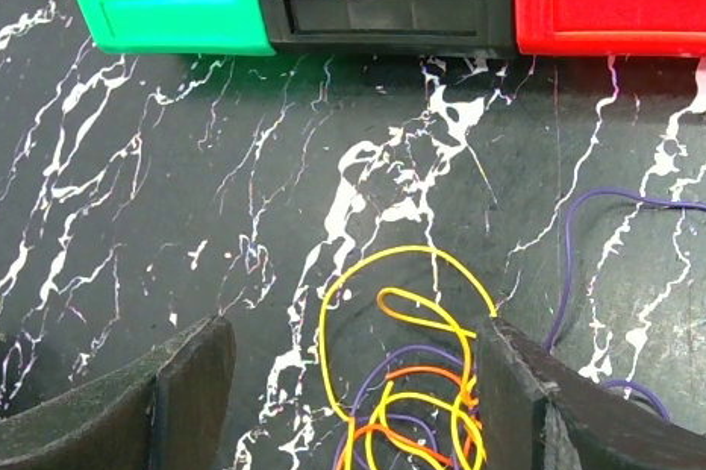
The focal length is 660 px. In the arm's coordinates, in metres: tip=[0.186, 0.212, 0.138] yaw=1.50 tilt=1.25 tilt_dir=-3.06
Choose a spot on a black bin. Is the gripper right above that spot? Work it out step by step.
Black bin: pixel (323, 15)
Spot straight below the gripper: (498, 395)
Error right in the picture ~ -0.056 m
Error up in the picture ~ 0.166 m
Picture right, in the arm's axes = (cos(yaw), sin(yaw)) = (cos(1.50), sin(1.50)) = (0.071, 0.997)
Picture up, in the arm's axes = (-sin(yaw), cos(yaw)) = (-0.997, 0.071)
Move = error right * picture right + error up * picture up = -0.056 * (0.071, 0.997) + 0.166 * (-0.997, 0.071) = (-0.169, -0.044) m
New position = tip + move = (0.186, 0.212) + (-0.169, -0.044) = (0.017, 0.168) m
Length of the move = sqrt((-0.169)**2 + (-0.044)**2) = 0.175 m
Lined up (within 0.02 m)? 0.175 >= 0.02, so no
